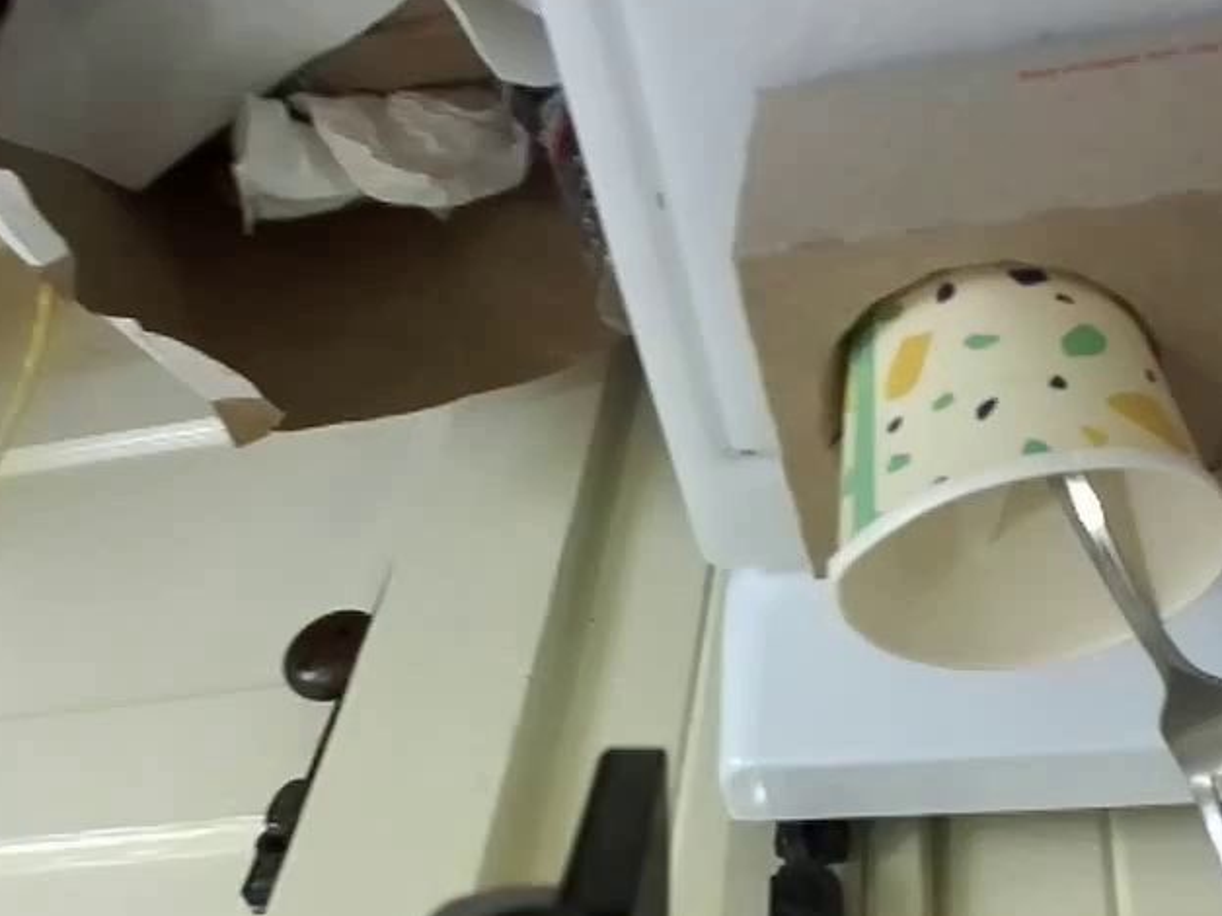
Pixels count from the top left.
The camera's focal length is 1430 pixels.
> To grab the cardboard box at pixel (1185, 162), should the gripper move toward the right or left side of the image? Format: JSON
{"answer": "right"}
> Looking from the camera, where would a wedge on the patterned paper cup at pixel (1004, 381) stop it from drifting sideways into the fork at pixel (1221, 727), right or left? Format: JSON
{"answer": "right"}
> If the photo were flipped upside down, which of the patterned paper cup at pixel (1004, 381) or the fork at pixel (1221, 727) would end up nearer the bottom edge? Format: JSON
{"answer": "the patterned paper cup"}
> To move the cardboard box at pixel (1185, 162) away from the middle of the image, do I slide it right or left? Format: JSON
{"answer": "right"}
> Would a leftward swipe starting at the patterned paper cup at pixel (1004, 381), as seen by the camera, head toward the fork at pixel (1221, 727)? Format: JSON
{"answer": "no"}
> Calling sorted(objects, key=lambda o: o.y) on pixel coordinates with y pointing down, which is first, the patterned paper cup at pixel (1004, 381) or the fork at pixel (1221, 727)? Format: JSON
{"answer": "the patterned paper cup"}
